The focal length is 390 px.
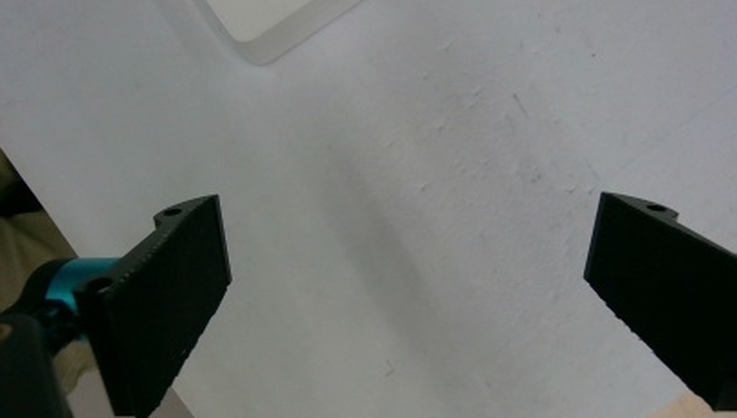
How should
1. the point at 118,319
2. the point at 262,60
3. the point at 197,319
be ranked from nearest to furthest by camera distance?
the point at 118,319, the point at 197,319, the point at 262,60

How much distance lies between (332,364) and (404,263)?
0.064 m

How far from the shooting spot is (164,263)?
0.074m

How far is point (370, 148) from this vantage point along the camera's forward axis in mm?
204

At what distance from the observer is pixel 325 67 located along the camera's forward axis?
0.204m

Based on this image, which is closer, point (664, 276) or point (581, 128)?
point (664, 276)

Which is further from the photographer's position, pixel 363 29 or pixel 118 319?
pixel 363 29

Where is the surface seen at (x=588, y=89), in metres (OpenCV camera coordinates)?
(0.117, -0.064, 0.208)

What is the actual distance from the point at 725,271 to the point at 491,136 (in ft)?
0.492

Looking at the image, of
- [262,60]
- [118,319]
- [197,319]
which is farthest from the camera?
[262,60]

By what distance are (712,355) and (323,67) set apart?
0.188 meters

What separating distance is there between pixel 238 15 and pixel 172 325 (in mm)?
149

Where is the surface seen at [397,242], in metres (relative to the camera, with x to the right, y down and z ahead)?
(0.015, 0.017, 0.204)

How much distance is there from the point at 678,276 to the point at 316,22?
181 millimetres

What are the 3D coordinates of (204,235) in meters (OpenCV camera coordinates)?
(-0.038, 0.006, 0.090)

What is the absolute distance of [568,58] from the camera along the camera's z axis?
0.681 feet

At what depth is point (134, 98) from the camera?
20.1 centimetres

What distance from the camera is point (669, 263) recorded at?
0.248 ft

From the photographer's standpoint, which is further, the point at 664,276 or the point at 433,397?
the point at 433,397

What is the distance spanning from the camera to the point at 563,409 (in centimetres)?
20.6

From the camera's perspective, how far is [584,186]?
0.681 feet

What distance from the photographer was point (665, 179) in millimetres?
209
